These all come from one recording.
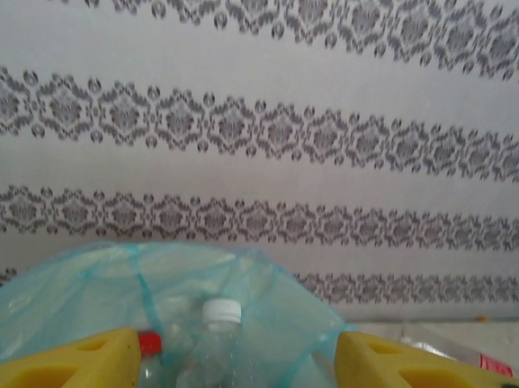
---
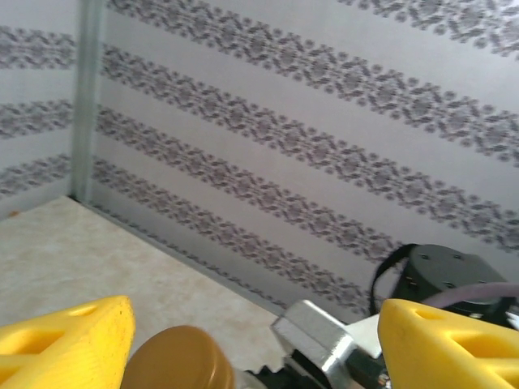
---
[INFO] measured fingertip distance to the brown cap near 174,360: 4.3 cm.
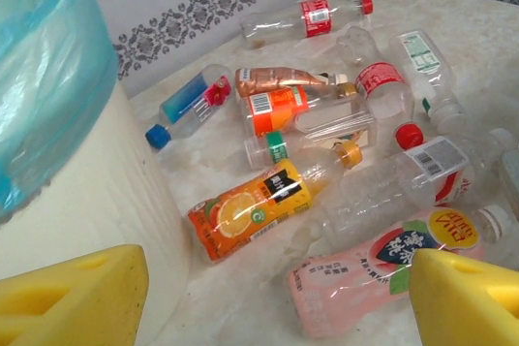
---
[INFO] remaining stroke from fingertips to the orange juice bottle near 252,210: 24.4 cm.
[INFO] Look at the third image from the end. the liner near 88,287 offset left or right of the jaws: Left by 11.2 cm.
